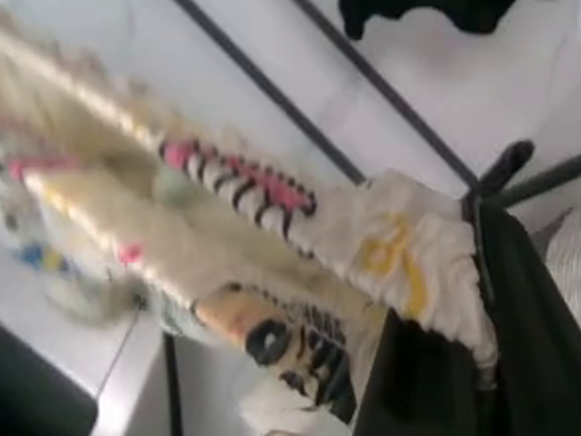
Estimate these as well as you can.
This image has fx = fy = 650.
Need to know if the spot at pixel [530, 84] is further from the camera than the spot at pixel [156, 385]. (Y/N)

Y

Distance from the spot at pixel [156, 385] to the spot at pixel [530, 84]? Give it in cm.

83.1 centimeters

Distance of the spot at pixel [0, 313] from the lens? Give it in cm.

62.3 centimeters

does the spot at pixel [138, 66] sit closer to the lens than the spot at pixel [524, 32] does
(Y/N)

Y

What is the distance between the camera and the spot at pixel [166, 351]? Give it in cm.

65.1 centimeters

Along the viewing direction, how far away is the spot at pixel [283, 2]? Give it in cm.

103.0 centimeters

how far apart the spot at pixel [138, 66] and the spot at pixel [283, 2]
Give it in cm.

24.4 centimeters

